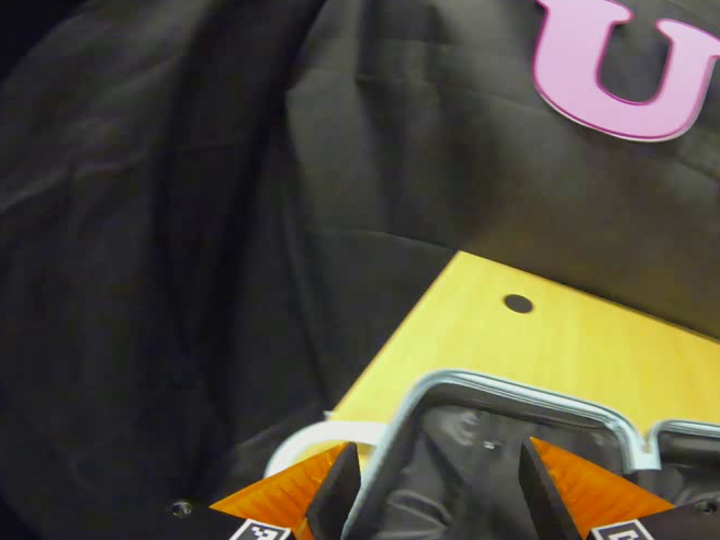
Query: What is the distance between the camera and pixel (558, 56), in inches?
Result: 14.9
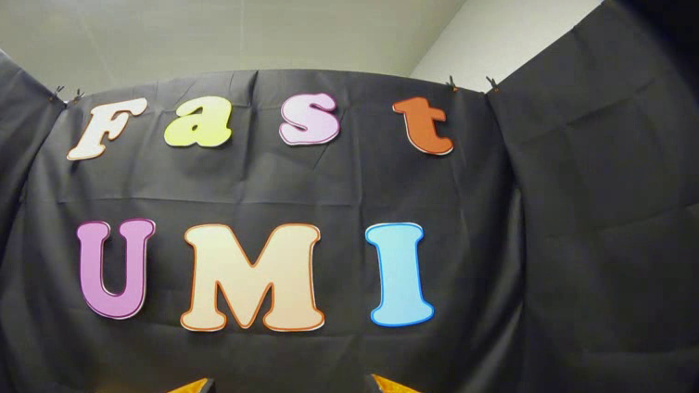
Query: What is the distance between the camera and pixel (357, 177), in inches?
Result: 34.4
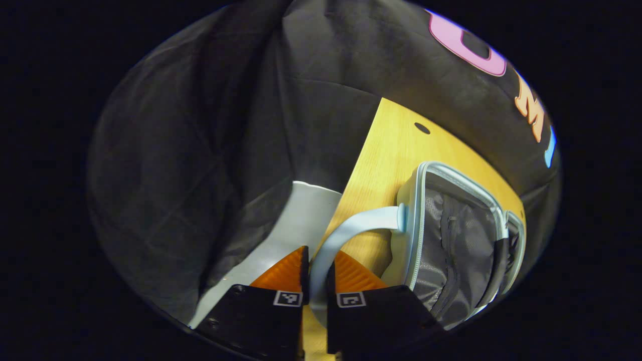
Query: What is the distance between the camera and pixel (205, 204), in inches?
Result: 13.7
